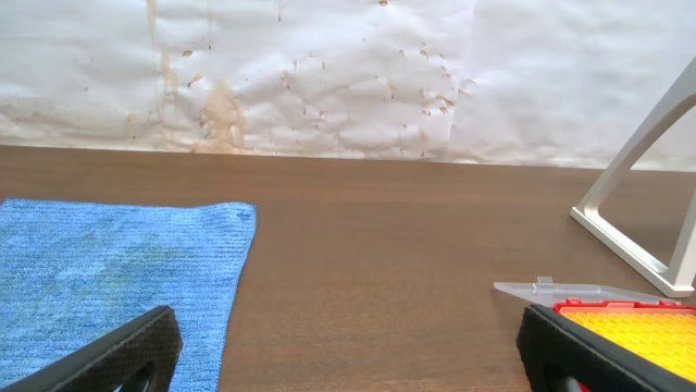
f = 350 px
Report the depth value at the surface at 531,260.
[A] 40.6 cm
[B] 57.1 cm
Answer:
A
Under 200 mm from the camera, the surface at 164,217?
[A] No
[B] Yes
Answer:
A
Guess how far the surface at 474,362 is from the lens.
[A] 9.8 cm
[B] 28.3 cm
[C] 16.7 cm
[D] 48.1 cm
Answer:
B
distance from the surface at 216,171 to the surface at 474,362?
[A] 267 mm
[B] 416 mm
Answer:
B
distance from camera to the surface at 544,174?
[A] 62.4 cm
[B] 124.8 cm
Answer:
A
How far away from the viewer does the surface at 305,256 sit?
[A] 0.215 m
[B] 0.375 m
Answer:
B
